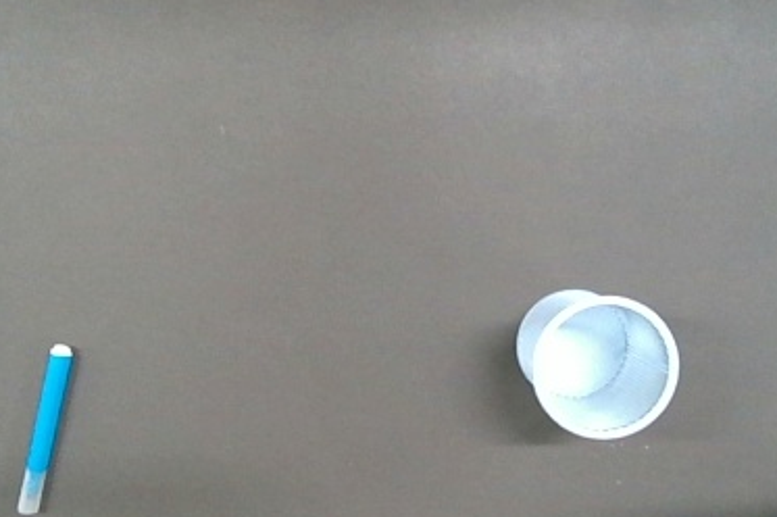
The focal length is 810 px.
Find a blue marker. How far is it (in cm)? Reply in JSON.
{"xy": [59, 359], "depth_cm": 59.7}
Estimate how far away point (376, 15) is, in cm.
56.9
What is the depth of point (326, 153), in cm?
58.1
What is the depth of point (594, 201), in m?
0.581
